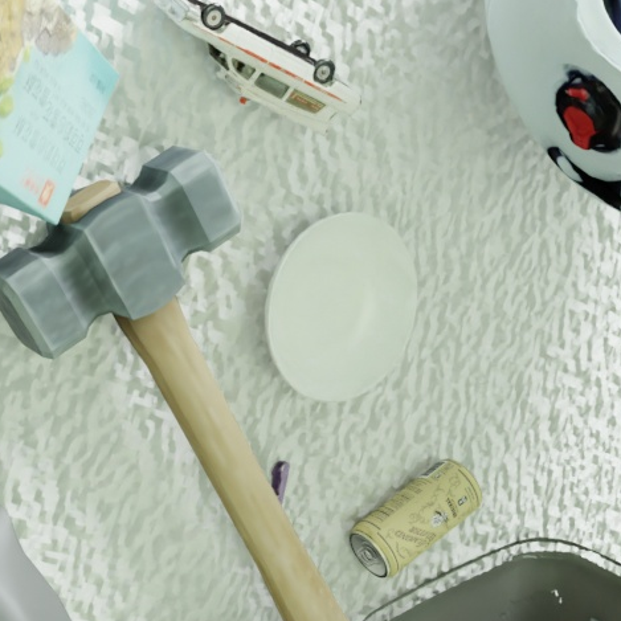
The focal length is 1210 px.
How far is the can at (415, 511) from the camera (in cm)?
74.3
